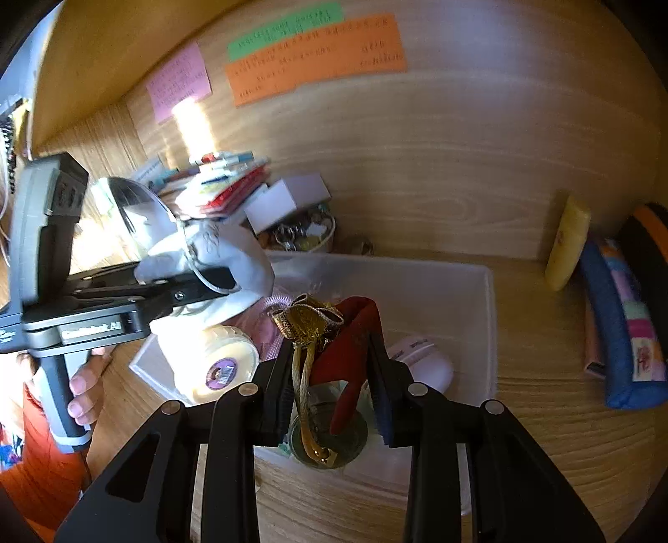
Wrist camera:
- What's nearer the camera in this picture, the surface at <150, 265> or the surface at <359, 340>?
a) the surface at <359, 340> b) the surface at <150, 265>
- a
- If I drew a straight line from the surface at <150, 265> to the surface at <365, 345>, how long would it be?
a) 0.139 m b) 0.209 m c) 0.315 m d) 0.093 m
- a
- For this image, determine the depth of the surface at <302, 409>.
a) 0.087 m b) 0.059 m
- a
- How far apart are the surface at <122, 350> and the surface at <507, 395> in real space, point to point?
a) 0.486 m b) 0.703 m
- a
